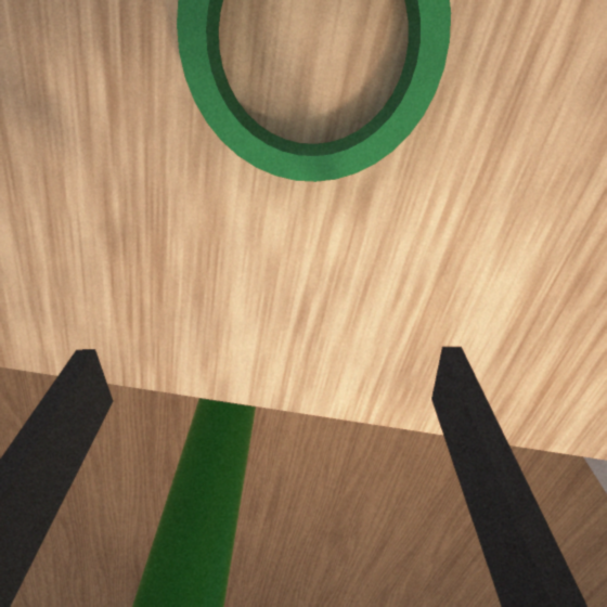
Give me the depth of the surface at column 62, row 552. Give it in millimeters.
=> 1754 mm
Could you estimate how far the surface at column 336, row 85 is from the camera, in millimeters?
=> 183 mm
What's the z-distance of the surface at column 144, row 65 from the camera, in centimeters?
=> 18.1 cm
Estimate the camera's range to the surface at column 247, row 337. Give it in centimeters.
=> 25.3 cm
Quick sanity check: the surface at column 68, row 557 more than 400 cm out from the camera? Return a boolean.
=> false
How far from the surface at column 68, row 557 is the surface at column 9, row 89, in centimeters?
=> 211.6 cm
